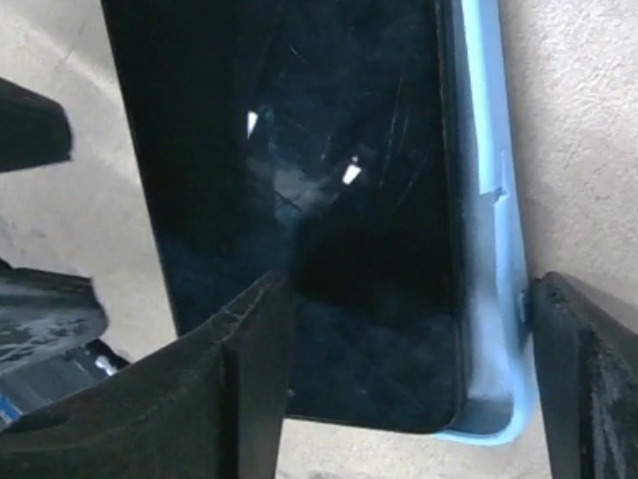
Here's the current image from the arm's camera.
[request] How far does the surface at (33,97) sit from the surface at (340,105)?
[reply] roughly 70 mm
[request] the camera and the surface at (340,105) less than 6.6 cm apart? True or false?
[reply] false
